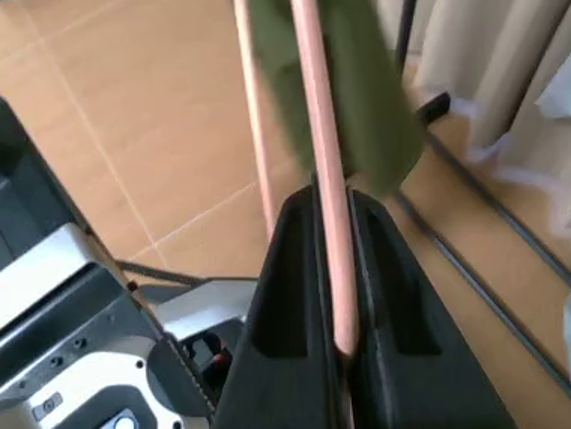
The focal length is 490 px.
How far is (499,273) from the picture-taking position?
39.89 inches

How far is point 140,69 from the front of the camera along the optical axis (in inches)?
53.34

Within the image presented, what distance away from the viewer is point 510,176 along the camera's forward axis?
3.537ft

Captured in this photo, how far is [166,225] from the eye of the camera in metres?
1.16

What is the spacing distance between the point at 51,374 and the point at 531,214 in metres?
0.97

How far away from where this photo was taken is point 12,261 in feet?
1.44

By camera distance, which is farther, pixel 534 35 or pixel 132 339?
pixel 534 35

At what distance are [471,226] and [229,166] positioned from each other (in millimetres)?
578

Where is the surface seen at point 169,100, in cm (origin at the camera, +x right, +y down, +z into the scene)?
(-30.5, -30.1, 129.9)

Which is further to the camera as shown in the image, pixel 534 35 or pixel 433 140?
pixel 433 140

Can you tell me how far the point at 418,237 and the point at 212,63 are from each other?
711 mm

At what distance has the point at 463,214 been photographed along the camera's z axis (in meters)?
1.07

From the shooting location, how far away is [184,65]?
4.378 ft

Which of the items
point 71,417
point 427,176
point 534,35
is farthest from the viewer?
point 427,176

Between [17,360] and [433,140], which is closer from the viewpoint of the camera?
[17,360]

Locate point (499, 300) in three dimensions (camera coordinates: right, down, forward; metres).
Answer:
(0.442, 0.177, 0.989)

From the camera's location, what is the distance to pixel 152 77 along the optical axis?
133.6cm

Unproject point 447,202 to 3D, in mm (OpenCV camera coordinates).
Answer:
(364, -27, 1087)

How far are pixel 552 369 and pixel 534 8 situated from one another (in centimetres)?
65.4

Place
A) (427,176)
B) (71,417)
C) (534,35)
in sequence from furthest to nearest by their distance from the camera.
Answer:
(427,176) → (534,35) → (71,417)

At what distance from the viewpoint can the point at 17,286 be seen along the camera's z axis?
42.3 cm

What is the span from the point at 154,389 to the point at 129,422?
3.0 cm

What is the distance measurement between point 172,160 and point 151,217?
156mm
